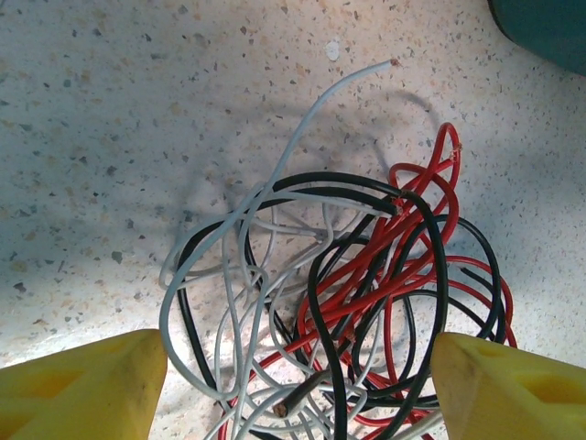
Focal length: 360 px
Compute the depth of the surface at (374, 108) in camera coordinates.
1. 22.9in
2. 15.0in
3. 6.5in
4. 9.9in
3.

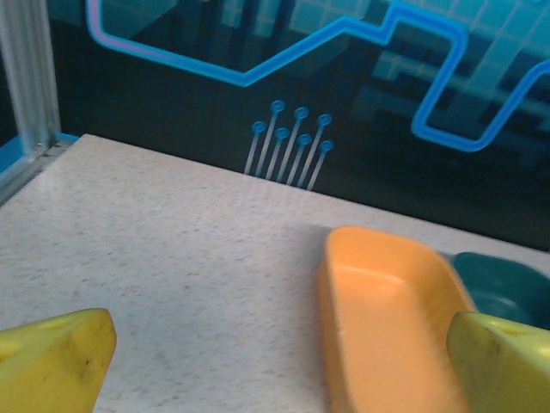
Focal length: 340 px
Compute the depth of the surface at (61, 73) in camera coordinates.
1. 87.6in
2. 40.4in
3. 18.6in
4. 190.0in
3.

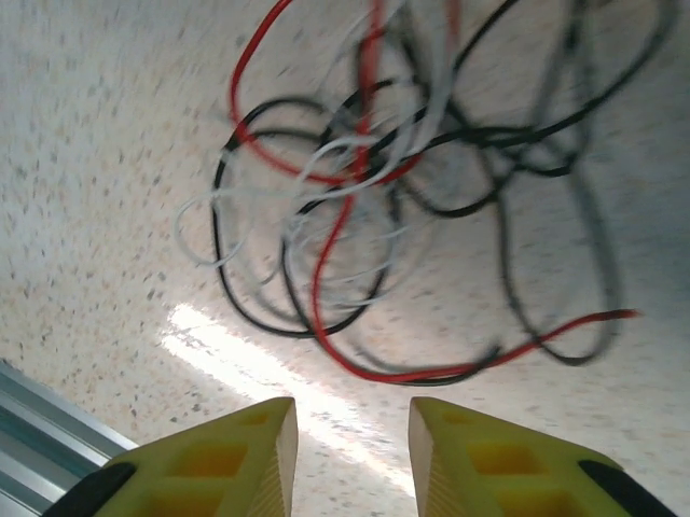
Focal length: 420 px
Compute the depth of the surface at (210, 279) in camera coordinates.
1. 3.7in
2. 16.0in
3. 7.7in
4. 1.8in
3.

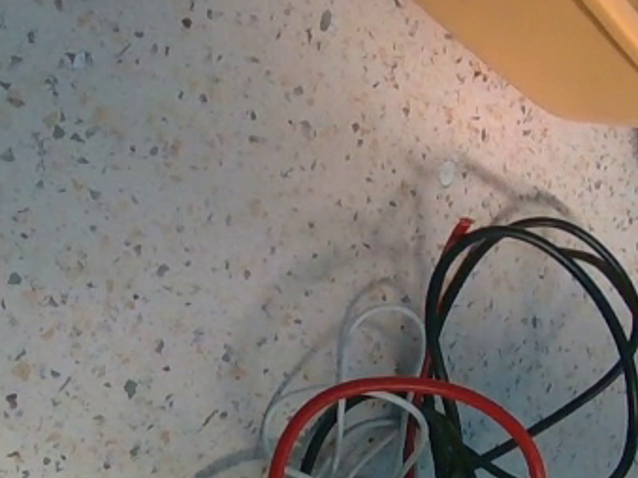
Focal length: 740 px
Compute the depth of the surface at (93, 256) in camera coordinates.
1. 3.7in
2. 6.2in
2.

